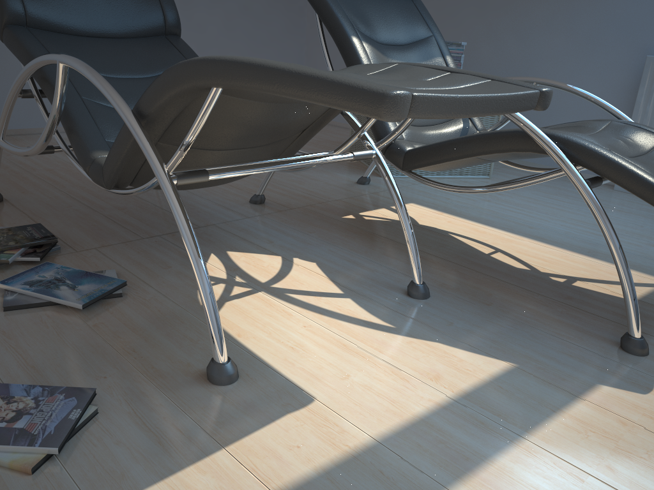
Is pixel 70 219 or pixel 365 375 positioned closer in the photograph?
pixel 365 375

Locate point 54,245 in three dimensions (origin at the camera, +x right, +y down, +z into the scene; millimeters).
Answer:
(-957, 1, 1989)

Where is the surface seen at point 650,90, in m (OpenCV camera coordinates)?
(1.87, -0.90, 3.28)

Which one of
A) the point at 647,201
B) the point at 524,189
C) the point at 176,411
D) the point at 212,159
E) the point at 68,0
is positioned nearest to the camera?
the point at 176,411

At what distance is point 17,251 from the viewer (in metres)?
1.84

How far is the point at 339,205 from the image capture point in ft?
9.12

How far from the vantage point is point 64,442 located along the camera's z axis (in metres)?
1.07

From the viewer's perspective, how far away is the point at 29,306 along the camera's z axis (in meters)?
1.58

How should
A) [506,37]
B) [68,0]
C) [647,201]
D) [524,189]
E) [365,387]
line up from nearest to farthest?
1. [365,387]
2. [647,201]
3. [68,0]
4. [524,189]
5. [506,37]

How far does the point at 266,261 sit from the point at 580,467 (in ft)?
4.00

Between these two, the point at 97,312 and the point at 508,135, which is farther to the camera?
the point at 508,135

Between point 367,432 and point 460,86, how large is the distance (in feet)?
2.62

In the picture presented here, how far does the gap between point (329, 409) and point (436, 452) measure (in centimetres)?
25

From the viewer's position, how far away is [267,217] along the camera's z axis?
2507 millimetres

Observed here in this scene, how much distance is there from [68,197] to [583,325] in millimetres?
2193

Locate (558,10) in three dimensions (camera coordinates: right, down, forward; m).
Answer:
(1.50, -1.52, 3.68)

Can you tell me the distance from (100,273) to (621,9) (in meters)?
3.34

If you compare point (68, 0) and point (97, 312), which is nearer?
point (97, 312)

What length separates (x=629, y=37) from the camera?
3417mm

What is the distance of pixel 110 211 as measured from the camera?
2437mm

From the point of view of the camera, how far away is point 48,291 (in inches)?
63.9

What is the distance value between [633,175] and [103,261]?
1.66 m

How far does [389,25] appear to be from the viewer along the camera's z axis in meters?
2.47
